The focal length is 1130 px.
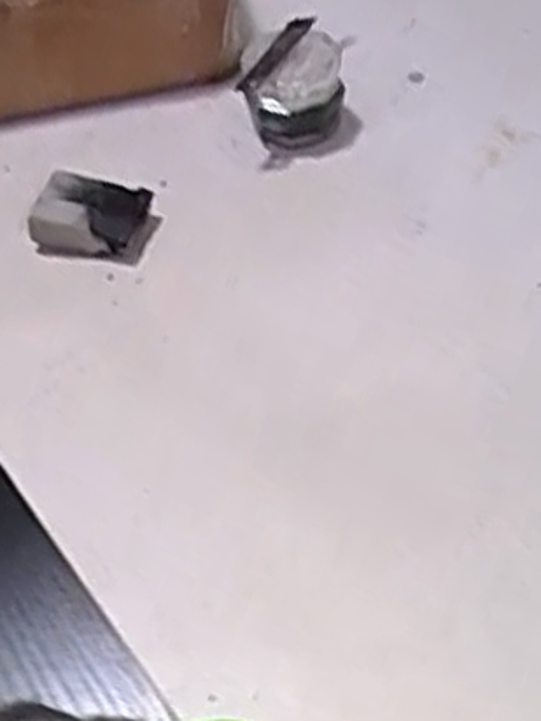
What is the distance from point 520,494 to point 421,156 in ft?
1.370

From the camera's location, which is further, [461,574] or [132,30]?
[132,30]

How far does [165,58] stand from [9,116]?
0.129m

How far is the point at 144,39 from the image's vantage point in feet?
2.928

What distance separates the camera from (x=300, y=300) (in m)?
0.739

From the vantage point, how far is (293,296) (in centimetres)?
73.7

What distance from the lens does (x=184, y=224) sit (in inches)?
31.88

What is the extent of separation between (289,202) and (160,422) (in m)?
0.234

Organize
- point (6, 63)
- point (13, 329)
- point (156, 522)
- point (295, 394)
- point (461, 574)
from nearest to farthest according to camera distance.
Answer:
point (461, 574) → point (156, 522) → point (295, 394) → point (13, 329) → point (6, 63)

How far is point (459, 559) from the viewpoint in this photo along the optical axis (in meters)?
0.551

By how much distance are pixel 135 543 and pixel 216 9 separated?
19.20 inches

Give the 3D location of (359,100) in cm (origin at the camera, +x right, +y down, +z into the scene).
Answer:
(7.2, -21.0, 93.1)

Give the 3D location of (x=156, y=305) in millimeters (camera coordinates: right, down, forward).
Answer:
(-74, -36, 746)

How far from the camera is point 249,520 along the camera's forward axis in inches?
23.43

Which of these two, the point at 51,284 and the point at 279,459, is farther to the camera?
the point at 51,284

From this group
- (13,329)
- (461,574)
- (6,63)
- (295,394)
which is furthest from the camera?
(6,63)

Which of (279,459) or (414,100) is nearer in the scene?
(279,459)

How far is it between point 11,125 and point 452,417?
0.445m

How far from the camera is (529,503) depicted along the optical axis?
0.570 meters

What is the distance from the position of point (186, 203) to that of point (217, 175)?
0.038 meters

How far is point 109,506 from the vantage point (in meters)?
0.598

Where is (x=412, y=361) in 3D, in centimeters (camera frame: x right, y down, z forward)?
(8.6, 0.1, 68.6)

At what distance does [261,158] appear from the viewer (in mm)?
856
